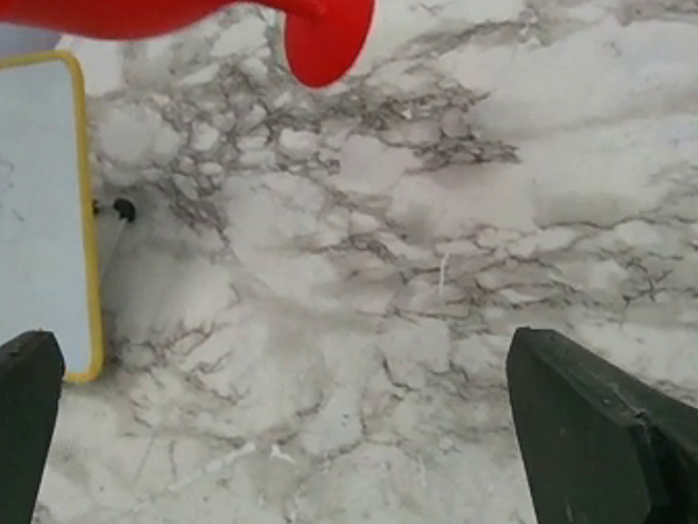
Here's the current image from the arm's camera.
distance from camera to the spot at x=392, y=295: 458 millimeters.
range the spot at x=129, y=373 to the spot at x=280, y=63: 253 millimeters.
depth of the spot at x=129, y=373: 537 millimeters.
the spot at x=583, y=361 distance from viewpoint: 124 millimeters.
